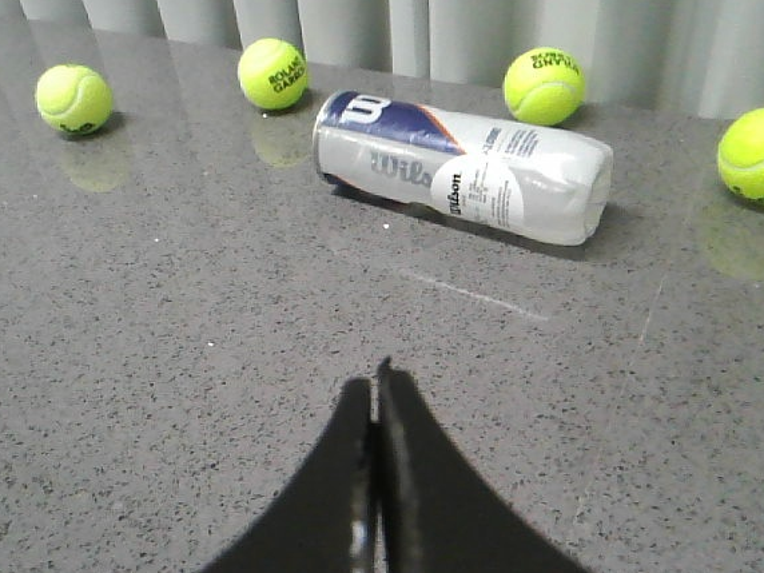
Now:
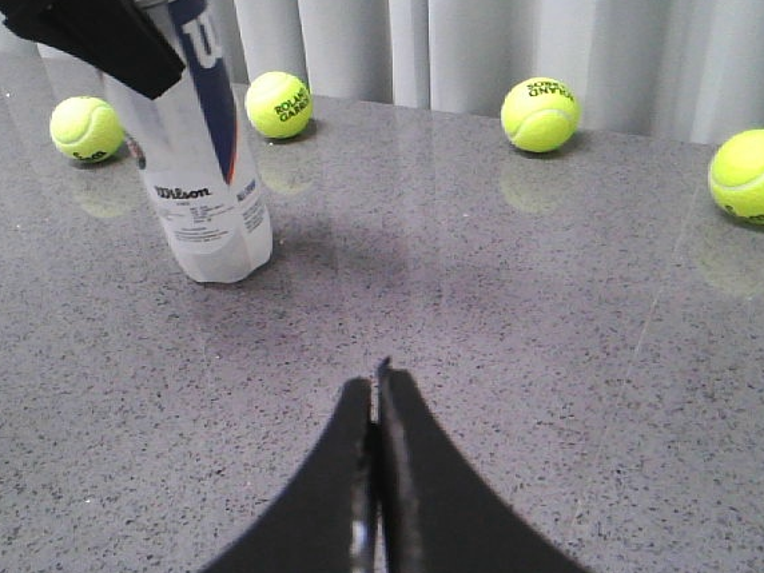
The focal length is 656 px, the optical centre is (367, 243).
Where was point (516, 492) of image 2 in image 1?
[516, 488]
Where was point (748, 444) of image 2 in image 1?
[753, 439]
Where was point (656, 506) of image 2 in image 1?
[659, 505]
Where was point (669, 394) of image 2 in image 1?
[673, 387]
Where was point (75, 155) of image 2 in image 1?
[62, 127]
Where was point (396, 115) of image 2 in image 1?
[394, 85]
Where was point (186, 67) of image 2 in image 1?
moved
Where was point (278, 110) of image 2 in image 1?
[272, 80]
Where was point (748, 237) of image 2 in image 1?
[756, 219]
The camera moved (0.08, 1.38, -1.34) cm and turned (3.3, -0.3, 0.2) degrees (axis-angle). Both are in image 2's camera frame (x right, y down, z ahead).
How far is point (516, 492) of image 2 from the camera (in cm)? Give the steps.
Match in image 1: (516, 488)
Lens distortion: small
Corrected for the turn = (516, 488) rotated by (-3.3, 0.3, -0.2) degrees = (524, 532)
Parallax in y = 532 - 492 = 40 px
Pixels from centre = 532 - 243 = 289 px
Depth = (focal length * move down - pixels from centre * move ahead) / parallax = (656 * 1.38 - 289 * (-1.34)) / 40 = (905.28 - (-387.26)) / 40 = 1292.54 / 40 = 32.3 cm
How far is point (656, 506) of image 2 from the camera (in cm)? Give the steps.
Match in image 1: (659, 505)
Lens distortion: small
Corrected for the turn = (659, 505) rotated by (-3.3, 0.3, -0.2) degrees = (672, 550)
Parallax in y = 550 - 506 = 44 px
Pixels from centre = 550 - 243 = 307 px
Depth = (focal length * move down - pixels from centre * move ahead) / parallax = (656 * 1.38 - 307 * (-1.34)) / 44 = (905.28 - (-411.38)) / 44 = 1316.66 / 44 = 29.9 cm
